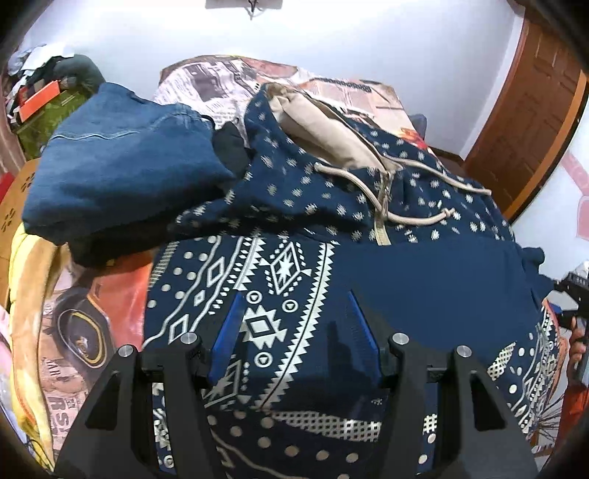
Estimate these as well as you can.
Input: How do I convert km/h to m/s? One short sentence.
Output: Divide the km/h value by 3.6 to get m/s.
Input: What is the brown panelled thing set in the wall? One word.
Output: Door
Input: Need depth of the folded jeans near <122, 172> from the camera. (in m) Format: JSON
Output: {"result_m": 0.147}
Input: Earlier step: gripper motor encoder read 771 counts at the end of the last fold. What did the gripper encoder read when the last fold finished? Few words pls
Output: 771 counts
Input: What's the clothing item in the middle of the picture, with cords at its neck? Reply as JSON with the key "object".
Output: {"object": "hoodie"}
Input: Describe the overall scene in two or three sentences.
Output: A pile of clothes lies on a patterned surface in a room with pale walls and a brown door at the upper right. Dark patterned fabric fills the middle, with blue denim and black fabric to its left. Two black gripper fingers with blue inner pads reach in from the bottom.
